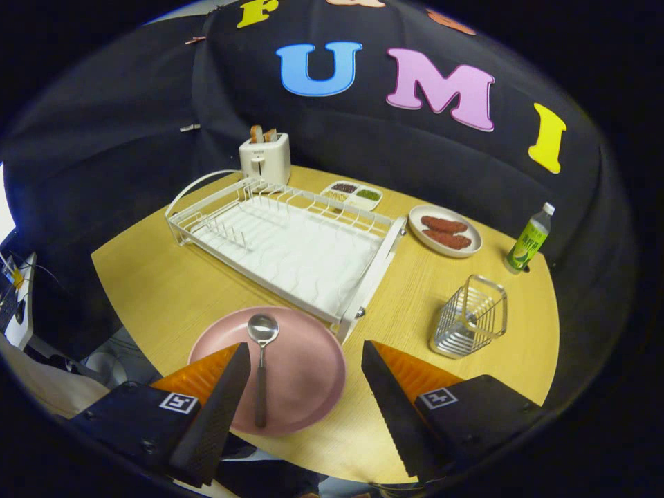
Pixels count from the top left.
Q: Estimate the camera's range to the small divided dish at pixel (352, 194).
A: 0.624m
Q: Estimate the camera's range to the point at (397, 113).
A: 0.584m
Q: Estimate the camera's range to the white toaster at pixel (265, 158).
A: 0.517m
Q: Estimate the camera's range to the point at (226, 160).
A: 0.922m
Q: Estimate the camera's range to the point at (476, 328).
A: 0.217m
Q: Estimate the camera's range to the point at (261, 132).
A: 0.538m
